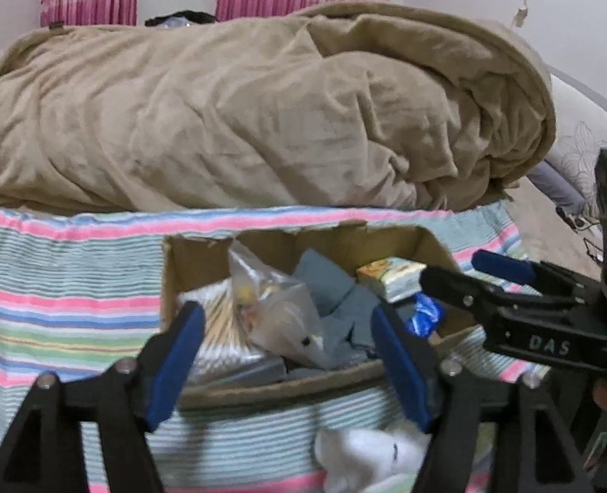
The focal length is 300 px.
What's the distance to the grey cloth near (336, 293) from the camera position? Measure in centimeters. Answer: Maybe 24.3 cm.
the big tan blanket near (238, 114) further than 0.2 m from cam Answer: Yes
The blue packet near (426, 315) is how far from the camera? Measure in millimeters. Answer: 258 mm.
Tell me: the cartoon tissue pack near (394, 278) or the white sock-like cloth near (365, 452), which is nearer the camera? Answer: Pretty sure it's the white sock-like cloth.
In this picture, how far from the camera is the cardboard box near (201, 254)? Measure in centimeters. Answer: I'd estimate 23.5 cm.
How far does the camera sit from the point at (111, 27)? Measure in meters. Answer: Looks like 0.431 m.
